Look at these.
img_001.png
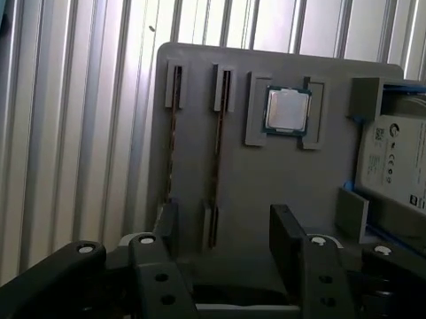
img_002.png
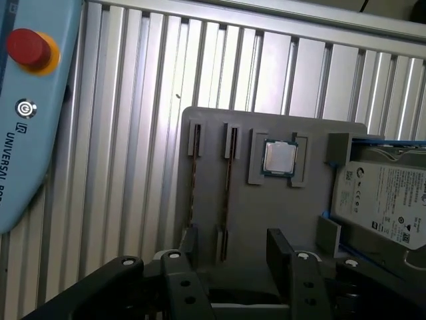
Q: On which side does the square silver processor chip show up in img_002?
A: right
